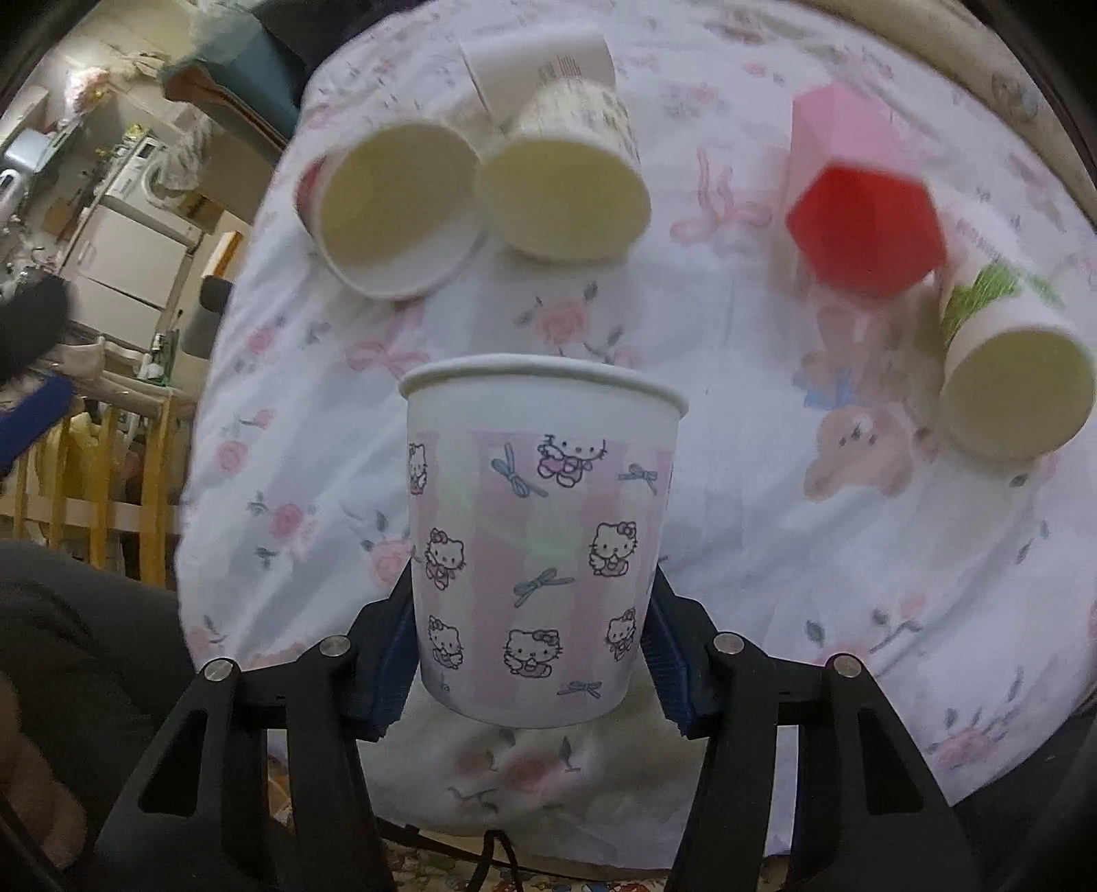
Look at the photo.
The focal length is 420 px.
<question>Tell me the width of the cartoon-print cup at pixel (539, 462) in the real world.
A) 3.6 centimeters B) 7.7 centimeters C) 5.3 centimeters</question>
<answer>C) 5.3 centimeters</answer>
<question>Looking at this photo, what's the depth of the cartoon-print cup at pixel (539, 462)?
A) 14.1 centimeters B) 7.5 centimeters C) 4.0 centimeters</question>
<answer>B) 7.5 centimeters</answer>
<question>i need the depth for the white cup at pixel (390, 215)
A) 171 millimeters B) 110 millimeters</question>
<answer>A) 171 millimeters</answer>
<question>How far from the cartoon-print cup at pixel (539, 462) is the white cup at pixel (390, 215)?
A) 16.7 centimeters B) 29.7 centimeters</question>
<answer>A) 16.7 centimeters</answer>
